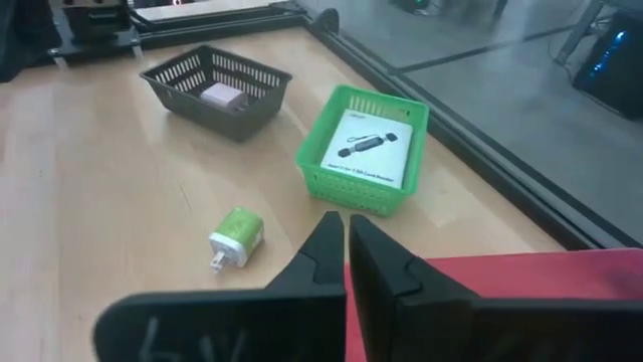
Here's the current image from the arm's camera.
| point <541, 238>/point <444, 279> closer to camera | point <444, 279> |
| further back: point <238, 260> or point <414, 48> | point <414, 48> |
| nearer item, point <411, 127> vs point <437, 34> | point <411, 127> |
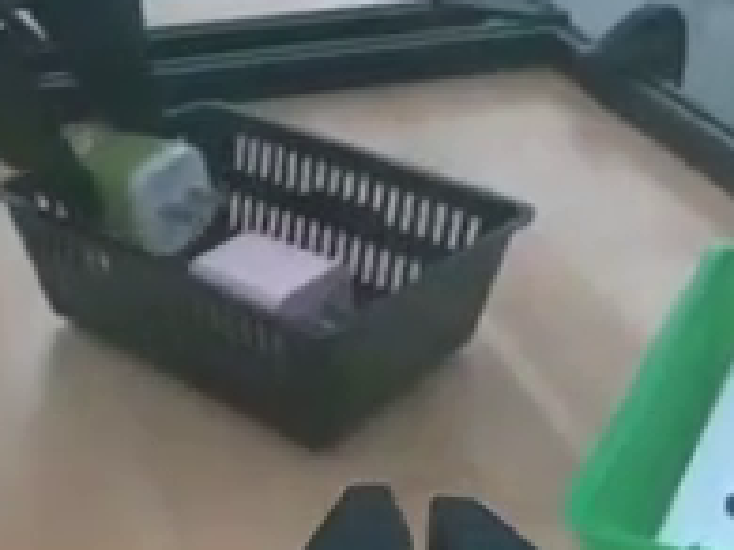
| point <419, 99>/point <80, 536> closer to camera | point <80, 536> |
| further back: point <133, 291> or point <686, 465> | point <133, 291> |
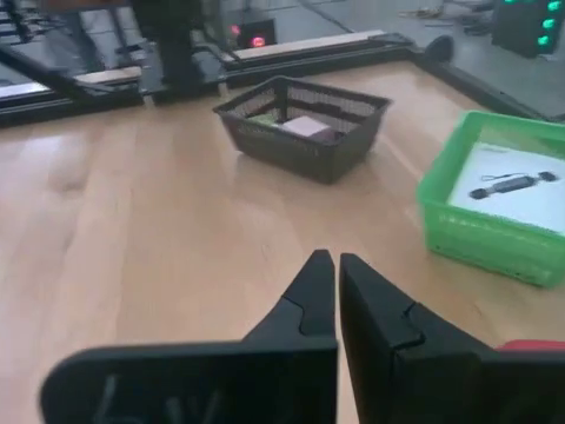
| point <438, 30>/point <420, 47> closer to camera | point <420, 47> |
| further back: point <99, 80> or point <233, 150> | point <99, 80> |
